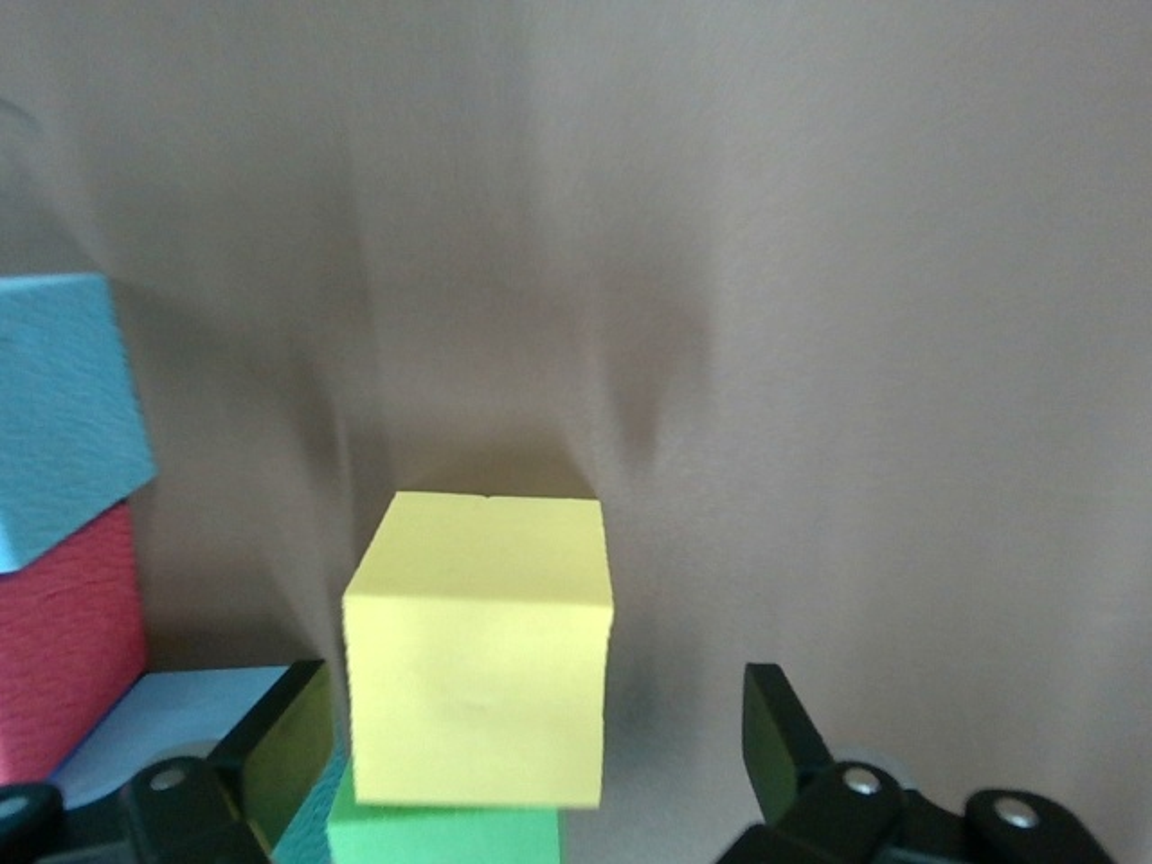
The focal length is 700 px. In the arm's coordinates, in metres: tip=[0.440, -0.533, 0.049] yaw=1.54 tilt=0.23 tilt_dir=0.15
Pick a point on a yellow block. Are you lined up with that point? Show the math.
Yellow block: at (477, 598)
Where the gripper would land: (537, 703)
Offset right in the image ≈ -0.010 m
Offset up in the image ≈ 0.035 m
Image right, in the arm's axes = (cos(yaw), sin(yaw)) = (cos(1.54), sin(1.54)) = (0.031, 1.000)
Image up, in the arm's axes = (-sin(yaw), cos(yaw)) = (-1.000, 0.031)
Move = offset right × image right + offset up × image up = -0.010 × (0.031, 1.000) + 0.035 × (-1.000, 0.031) = (-0.035, -0.009) m
New position = tip + move = (0.440, -0.533) + (-0.035, -0.009) = (0.405, -0.542) m
Length of the move = √((-0.035)² + (-0.009)²) = 0.036 m
Lined up (within 0.02 m)? 0.036 ≥ 0.02, so no
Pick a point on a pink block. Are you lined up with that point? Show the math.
Pink block: at (69, 607)
Where the gripper would land: (537, 703)
Offset right in the image ≈ -0.125 m
Offset up in the image ≈ 0.012 m
Image right, in the arm's axes = (cos(yaw), sin(yaw)) = (cos(1.54), sin(1.54)) = (0.031, 1.000)
Image up, in the arm's axes = (-sin(yaw), cos(yaw)) = (-1.000, 0.031)
Move = offset right × image right + offset up × image up = -0.125 × (0.031, 1.000) + 0.012 × (-1.000, 0.031) = (-0.016, -0.125) m
New position = tip + move = (0.440, -0.533) + (-0.016, -0.125) = (0.424, -0.658) m
Length of the move = √((-0.016)² + (-0.125)²) = 0.126 m
Lined up (within 0.02 m)? 0.126 ≥ 0.02, so no
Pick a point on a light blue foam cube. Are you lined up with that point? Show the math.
Light blue foam cube: at (74, 440)
Where the gripper would land: (537, 703)
Offset right in the image ≈ -0.114 m
Offset up in the image ≈ 0.059 m
Image right, in the arm's axes = (cos(yaw), sin(yaw)) = (cos(1.54), sin(1.54)) = (0.031, 1.000)
Image up, in the arm's axes = (-sin(yaw), cos(yaw)) = (-1.000, 0.031)
Move = offset right × image right + offset up × image up = -0.114 × (0.031, 1.000) + 0.059 × (-1.000, 0.031) = (-0.063, -0.112) m
New position = tip + move = (0.440, -0.533) + (-0.063, -0.112) = (0.377, -0.645) m
Length of the move = √((-0.063)² + (-0.112)²) = 0.129 m
Lined up (within 0.02 m)? 0.129 ≥ 0.02, so no
